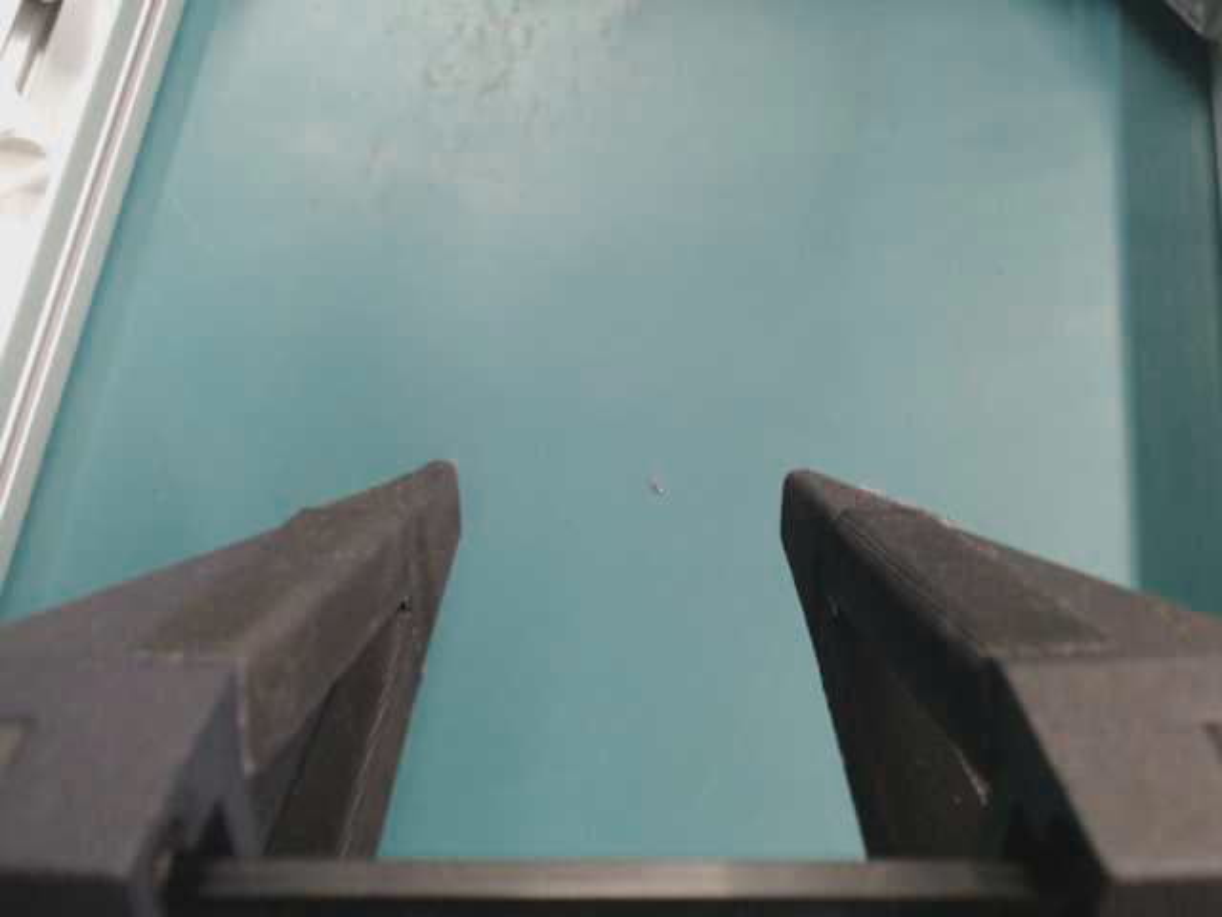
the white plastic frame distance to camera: 0.221 metres.
